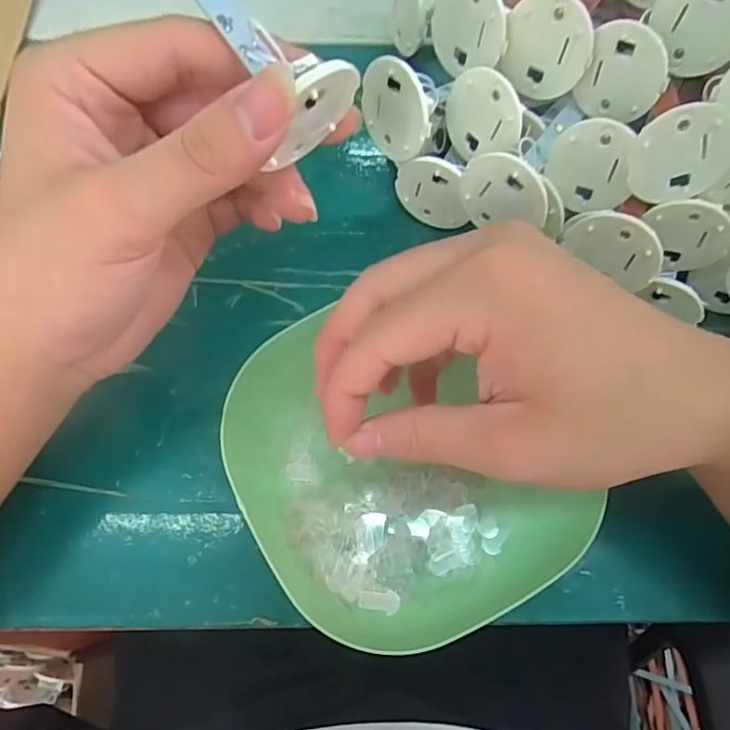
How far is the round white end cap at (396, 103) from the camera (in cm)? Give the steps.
Edge pixels: (374, 60), (418, 155)
Real size ≈ 4.5 cm
Apparent size = √((418 - 374)² + (155 - 60)²) = 105 px
Focal length ≈ 560 px
Depth = focal length × real size / apparent size = 560 × 4.5 / 105 = 24.0 cm
